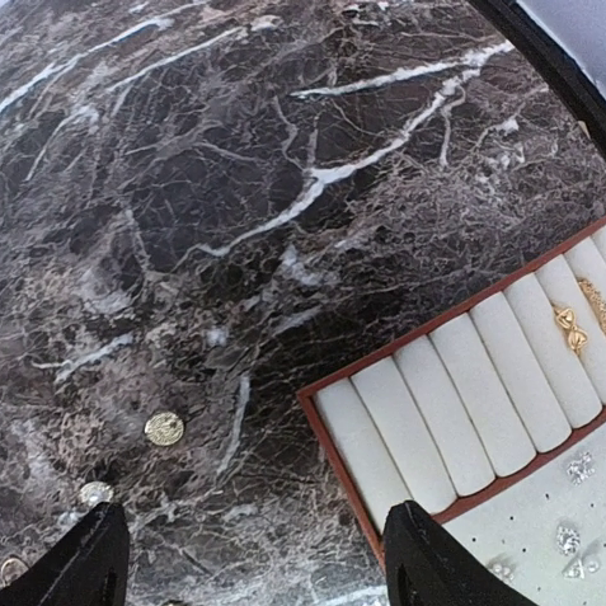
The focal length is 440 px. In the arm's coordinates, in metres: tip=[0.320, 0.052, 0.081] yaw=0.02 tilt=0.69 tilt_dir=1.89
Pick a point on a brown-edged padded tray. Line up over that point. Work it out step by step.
Brown-edged padded tray: at (419, 419)
Spot straight below the gripper: (299, 476)
Offset right in the image: about 0.044 m
Offset up in the image: about 0.022 m
Image right, in the arm's axes = (cos(yaw), sin(yaw)) = (cos(0.02), sin(0.02)) = (1.000, 0.020)
Image up, in the arm's axes = (-sin(yaw), cos(yaw)) = (-0.020, 1.000)
Move = offset right * image right + offset up * image up = 0.044 * (1.000, 0.020) + 0.022 * (-0.020, 1.000) = (0.044, 0.023) m
Goal = tip + move = (0.320, 0.052) + (0.044, 0.023) = (0.364, 0.075) m
Distance to move = sqrt(0.044^2 + 0.023^2) = 0.050 m
Lined up to begin with (within 0.02 m)? 0.050 >= 0.02, so no
